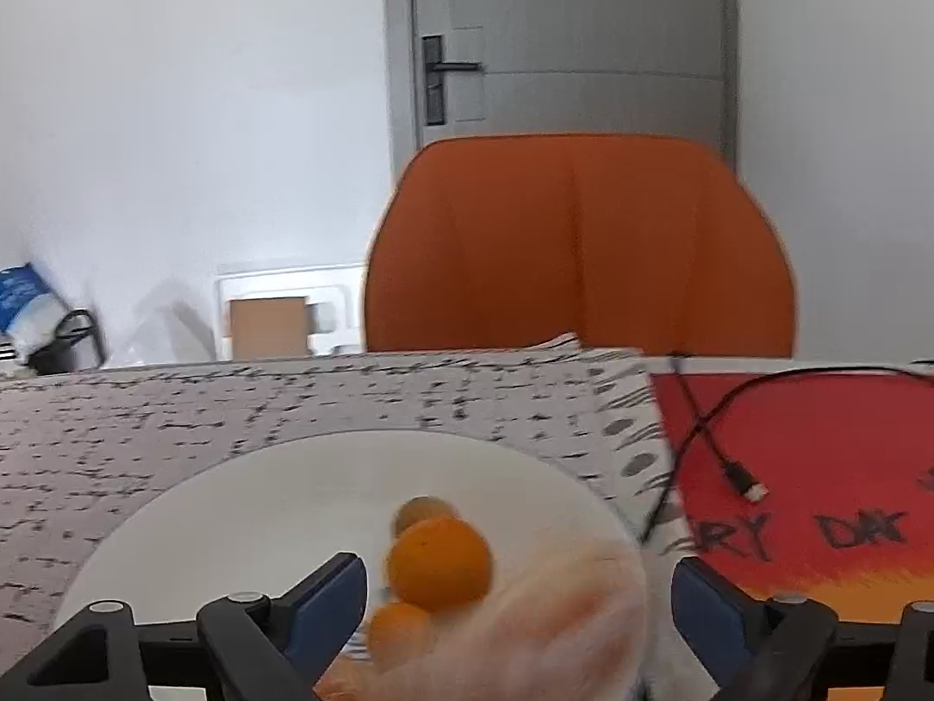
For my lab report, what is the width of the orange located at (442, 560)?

3.6 centimeters.

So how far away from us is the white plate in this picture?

26.1 centimeters.

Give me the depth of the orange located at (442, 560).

21.1 centimeters.

